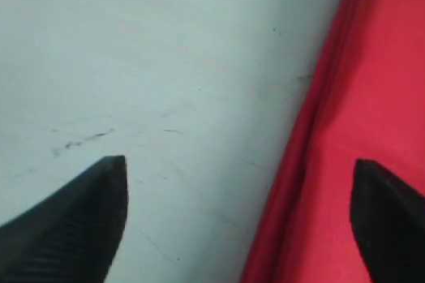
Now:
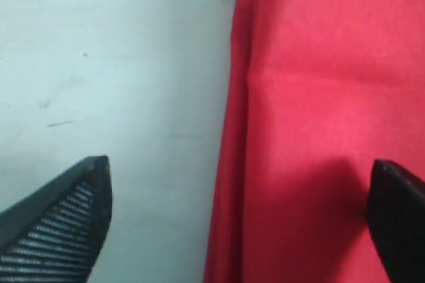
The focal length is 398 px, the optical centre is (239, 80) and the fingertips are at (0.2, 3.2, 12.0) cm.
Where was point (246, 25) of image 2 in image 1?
[314, 102]
